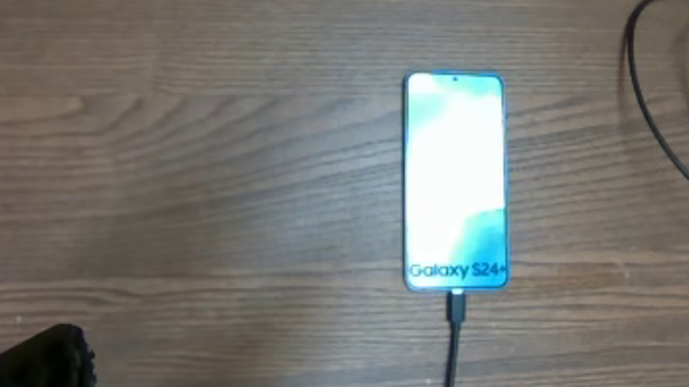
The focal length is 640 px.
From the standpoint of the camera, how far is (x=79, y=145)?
1.485 ft

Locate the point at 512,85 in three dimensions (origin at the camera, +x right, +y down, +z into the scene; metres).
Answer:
(0.130, -0.083, 0.482)

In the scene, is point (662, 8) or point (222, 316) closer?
point (222, 316)

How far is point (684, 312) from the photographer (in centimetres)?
48.1

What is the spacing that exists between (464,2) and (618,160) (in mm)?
173

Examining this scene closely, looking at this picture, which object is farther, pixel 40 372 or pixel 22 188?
pixel 22 188

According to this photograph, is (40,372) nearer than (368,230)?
Yes

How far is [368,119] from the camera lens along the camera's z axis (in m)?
0.47

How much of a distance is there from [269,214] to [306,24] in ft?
0.47

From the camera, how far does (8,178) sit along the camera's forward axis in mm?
447

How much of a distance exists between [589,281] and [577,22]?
0.667 feet

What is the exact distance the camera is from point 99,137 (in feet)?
1.49

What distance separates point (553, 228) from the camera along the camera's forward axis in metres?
0.48

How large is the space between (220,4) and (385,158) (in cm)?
16.5

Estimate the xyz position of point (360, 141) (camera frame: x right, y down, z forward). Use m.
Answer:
(0.012, -0.039, 0.469)

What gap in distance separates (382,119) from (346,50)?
0.06 meters

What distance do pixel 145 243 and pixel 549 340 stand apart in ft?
0.97

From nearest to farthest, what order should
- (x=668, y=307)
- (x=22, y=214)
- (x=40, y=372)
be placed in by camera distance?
(x=40, y=372)
(x=22, y=214)
(x=668, y=307)

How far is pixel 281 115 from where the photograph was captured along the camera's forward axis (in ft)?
1.53

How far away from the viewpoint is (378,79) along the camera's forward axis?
0.47m

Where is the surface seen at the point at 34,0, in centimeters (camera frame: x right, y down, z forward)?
(-21.6, -13.5, 45.8)

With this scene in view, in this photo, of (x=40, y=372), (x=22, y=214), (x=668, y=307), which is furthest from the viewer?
(x=668, y=307)

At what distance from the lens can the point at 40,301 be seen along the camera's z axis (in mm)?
443
